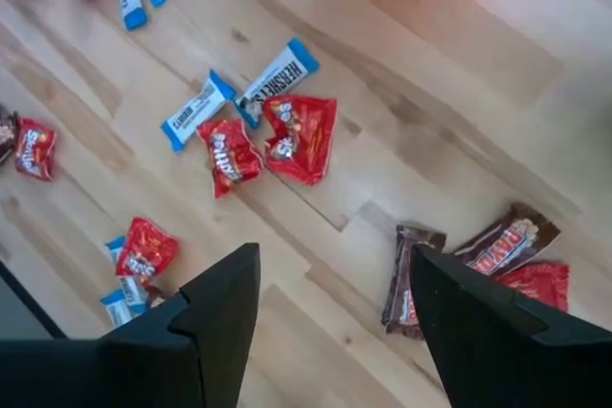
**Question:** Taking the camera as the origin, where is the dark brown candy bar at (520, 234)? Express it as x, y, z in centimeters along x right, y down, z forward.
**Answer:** (16.1, 2.4, 27.8)

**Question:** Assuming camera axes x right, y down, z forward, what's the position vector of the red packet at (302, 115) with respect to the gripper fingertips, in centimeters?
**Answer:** (-1.6, -9.6, 22.1)

